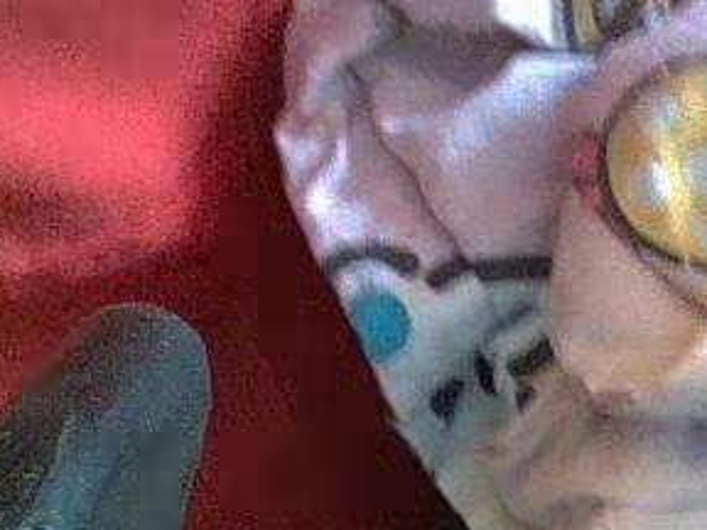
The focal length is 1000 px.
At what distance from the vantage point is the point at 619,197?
0.973 feet

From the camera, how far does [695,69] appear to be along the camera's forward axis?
29.8cm

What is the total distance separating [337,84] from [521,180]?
80 mm

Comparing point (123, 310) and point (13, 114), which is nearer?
point (123, 310)

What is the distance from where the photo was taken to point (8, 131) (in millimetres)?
281

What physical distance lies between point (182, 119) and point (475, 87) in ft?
0.33

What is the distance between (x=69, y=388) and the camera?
0.08 metres

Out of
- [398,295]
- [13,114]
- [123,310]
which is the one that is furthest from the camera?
[398,295]

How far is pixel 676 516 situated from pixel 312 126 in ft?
0.60

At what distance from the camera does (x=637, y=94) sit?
1.004 ft

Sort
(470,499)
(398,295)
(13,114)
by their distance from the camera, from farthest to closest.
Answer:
(470,499)
(398,295)
(13,114)

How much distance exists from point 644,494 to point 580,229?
0.09m

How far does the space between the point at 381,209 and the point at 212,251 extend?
0.08 meters

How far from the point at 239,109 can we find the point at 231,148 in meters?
0.01

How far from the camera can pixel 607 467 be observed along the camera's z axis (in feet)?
1.00

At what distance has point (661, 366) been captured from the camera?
0.27m

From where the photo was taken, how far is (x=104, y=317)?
0.315ft

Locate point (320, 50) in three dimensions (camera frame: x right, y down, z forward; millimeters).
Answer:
(-12, -76, 358)

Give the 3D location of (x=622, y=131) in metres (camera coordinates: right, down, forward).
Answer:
(0.083, -0.041, 0.303)

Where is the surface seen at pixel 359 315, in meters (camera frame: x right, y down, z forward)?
(0.002, 0.017, 0.336)

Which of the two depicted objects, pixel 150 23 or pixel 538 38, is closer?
pixel 150 23

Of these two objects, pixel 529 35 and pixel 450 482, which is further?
pixel 450 482

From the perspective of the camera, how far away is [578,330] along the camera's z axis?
29.6 cm
